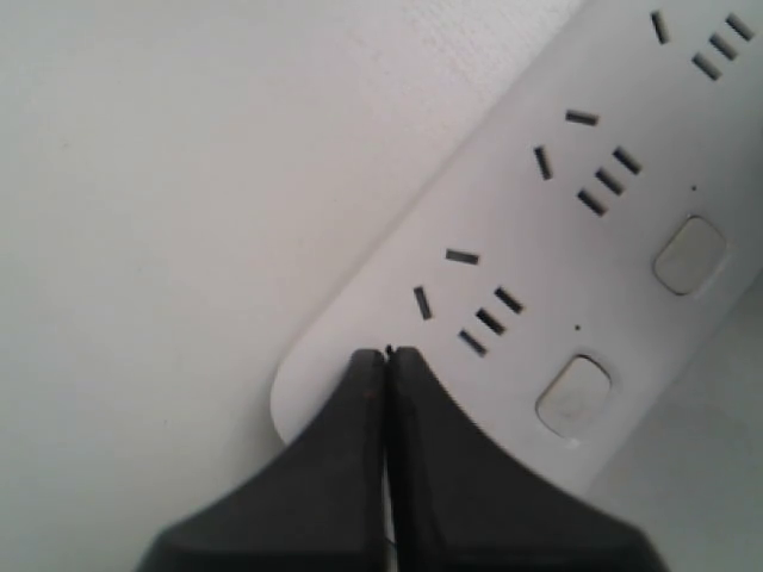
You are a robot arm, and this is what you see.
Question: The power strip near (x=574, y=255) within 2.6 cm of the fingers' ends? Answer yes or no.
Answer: no

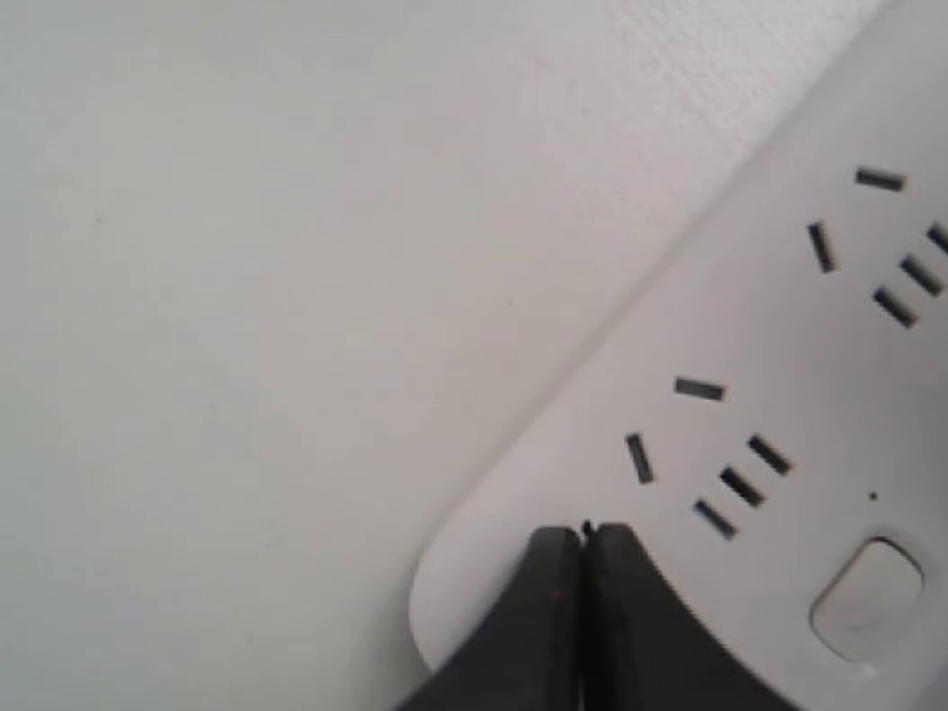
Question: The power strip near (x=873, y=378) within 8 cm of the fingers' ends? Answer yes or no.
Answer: yes

